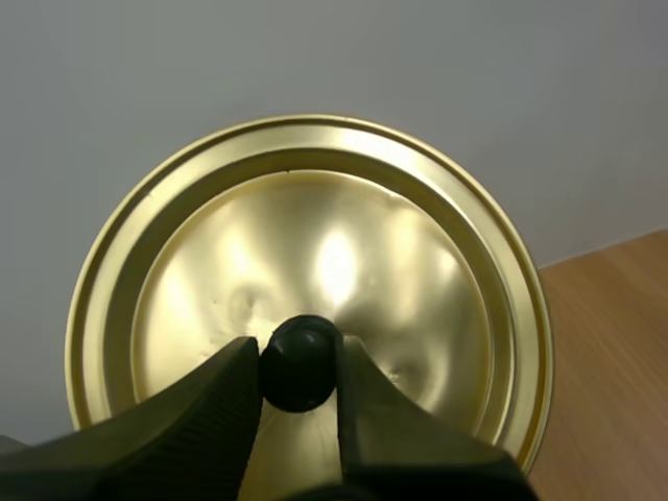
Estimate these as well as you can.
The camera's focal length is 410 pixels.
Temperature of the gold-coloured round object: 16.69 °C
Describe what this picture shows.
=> A gripper's two dark fingers close around a dark round knob in front of a shiny gold-coloured round lid, with a plain grey surface and a brown wood-like surface behind it.
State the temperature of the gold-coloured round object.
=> 16.69 °C
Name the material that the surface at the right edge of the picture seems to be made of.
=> It looks like wood, with a brown grain.
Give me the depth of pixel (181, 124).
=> 27.6 cm.
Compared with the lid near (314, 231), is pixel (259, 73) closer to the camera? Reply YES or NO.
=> NO.
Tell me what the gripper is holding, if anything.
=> It is holding a dark, rounded knob between its fingers.
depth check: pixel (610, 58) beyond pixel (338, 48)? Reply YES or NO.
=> YES.
